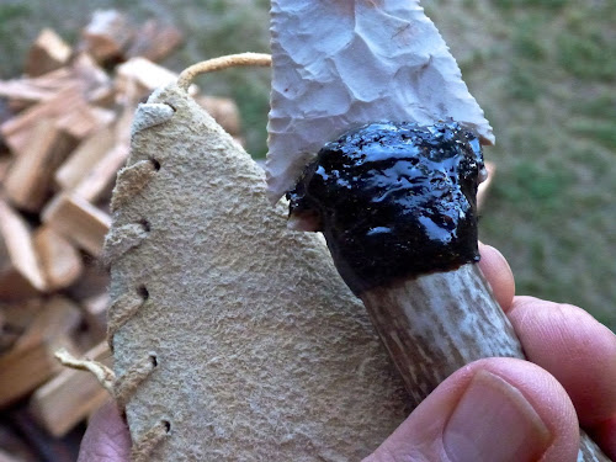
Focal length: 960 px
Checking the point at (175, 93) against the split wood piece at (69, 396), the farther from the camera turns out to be the split wood piece at (69, 396).
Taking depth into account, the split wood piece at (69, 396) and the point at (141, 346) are seventy-nine centimetres apart.
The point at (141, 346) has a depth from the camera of one hundred twenty-two centimetres.
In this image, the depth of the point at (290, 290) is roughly one hundred twenty centimetres.
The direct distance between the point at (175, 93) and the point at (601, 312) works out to one hundred fifty centimetres.
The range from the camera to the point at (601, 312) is two hundred forty centimetres.
